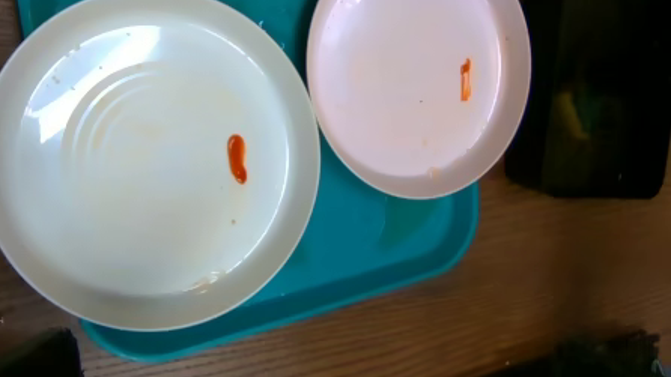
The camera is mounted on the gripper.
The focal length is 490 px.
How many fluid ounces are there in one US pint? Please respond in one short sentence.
There are 16 US fluid ounces in one US pint.
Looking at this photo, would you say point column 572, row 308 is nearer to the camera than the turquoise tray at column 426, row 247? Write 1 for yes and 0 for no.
0
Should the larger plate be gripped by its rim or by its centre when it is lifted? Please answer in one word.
Rim
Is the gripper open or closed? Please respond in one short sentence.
The gripper appears to be open, as the dark parts at the lower corners are far apart.
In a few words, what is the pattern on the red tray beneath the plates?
The tray is turquoise and plain.
